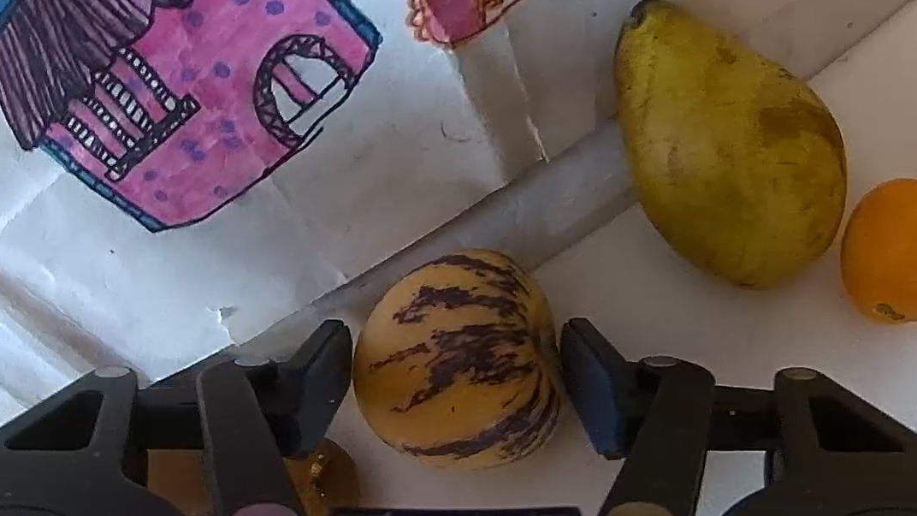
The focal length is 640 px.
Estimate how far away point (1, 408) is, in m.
0.151
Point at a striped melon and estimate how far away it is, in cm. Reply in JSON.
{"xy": [458, 358], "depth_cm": 11.4}
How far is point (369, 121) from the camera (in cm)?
14.3
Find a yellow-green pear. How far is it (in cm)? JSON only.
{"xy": [733, 149], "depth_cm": 12.7}
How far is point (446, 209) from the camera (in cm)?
16.5
